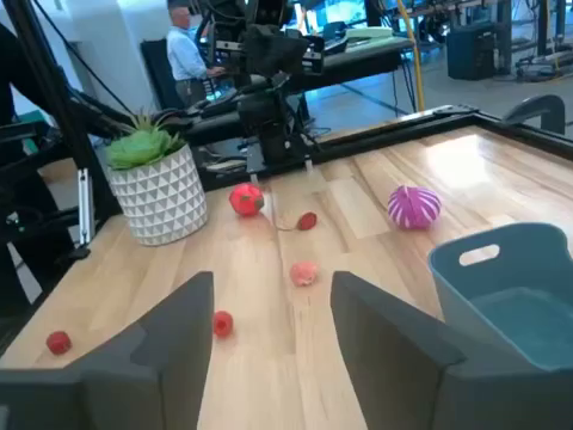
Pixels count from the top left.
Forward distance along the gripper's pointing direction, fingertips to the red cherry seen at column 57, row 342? 24 cm.
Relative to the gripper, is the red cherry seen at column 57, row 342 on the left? Yes.
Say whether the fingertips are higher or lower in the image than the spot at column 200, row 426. Higher.
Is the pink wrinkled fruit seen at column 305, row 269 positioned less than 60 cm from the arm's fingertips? Yes.
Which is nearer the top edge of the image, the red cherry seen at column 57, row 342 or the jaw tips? The jaw tips.
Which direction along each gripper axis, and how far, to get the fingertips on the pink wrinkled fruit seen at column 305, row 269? Right: 6 cm, down: 14 cm, forward: 27 cm.
